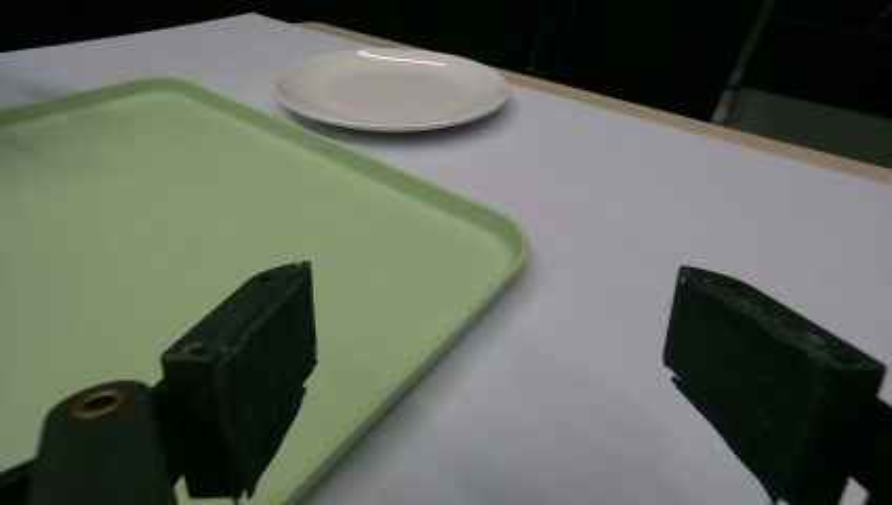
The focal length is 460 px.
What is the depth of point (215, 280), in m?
0.22
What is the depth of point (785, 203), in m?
0.30
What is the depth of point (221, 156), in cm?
31.1
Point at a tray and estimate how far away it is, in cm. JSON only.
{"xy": [495, 238], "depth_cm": 24.8}
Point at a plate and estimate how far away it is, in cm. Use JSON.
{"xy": [394, 89], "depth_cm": 42.4}
